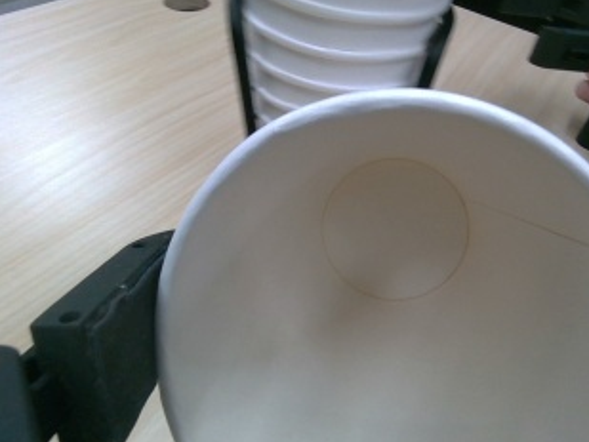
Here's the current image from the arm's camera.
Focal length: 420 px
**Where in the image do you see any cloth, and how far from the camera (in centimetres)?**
I don't see any cloth in this image.

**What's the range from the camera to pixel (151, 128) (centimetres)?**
Depth: 31.8 cm.

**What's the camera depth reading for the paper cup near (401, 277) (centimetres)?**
About 10.1 cm from the camera.

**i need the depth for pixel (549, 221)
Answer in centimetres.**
It's 7.1 cm away.

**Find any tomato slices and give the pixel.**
I can't see the tomato slices here.

